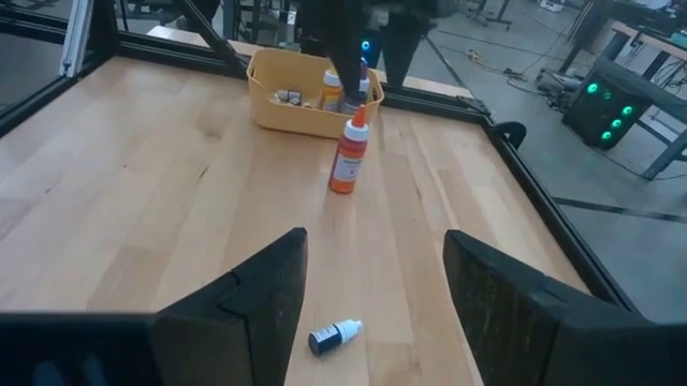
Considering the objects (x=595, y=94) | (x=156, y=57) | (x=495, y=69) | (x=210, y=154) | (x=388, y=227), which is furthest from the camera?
(x=495, y=69)

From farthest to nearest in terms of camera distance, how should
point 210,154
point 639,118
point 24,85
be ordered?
point 639,118
point 24,85
point 210,154

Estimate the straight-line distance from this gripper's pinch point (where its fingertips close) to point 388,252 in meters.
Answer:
0.295

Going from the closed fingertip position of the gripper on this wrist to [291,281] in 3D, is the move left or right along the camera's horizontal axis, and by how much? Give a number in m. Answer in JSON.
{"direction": "left", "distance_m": 0.023}

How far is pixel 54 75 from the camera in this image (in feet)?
1.741

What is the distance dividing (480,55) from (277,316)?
4855 mm

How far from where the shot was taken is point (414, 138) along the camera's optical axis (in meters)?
0.622

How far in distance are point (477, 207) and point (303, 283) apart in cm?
45.1

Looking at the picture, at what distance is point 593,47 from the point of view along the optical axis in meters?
3.777

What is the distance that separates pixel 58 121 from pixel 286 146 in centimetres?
29.6

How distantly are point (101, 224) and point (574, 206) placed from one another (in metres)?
2.592

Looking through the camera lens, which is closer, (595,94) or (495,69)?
(595,94)

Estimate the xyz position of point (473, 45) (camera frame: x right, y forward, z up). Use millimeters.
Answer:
(1671, 4412, 1863)

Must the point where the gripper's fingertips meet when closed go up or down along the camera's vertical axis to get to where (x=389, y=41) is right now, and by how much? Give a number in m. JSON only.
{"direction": "up", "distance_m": 0.176}

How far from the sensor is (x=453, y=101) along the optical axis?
74.7 centimetres

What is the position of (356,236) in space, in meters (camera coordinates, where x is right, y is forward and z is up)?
(0.016, 0.405, -0.053)

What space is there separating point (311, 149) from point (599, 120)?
11.339 feet

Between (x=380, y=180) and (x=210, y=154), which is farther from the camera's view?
(x=380, y=180)

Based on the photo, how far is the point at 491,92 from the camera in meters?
3.601

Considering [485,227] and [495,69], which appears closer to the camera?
[485,227]

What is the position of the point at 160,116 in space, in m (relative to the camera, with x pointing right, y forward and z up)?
(-0.268, 0.505, 0.109)

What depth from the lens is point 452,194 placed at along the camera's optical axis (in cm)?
51.4

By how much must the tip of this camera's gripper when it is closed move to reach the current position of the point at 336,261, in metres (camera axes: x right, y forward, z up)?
(-0.018, 0.262, -0.056)

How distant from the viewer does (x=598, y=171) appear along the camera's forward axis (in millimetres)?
2722

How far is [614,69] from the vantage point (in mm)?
3003

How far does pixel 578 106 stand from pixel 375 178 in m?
3.578

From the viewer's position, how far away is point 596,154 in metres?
2.960
